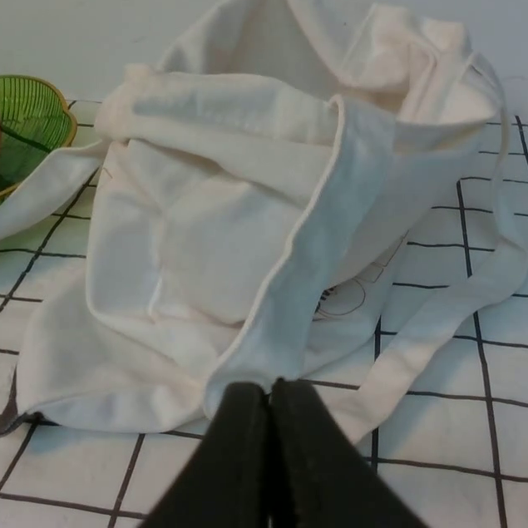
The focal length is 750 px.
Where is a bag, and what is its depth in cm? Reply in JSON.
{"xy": [289, 140], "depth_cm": 32.3}
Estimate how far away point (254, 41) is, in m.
0.445
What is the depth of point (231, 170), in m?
0.311
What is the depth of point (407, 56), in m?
0.433
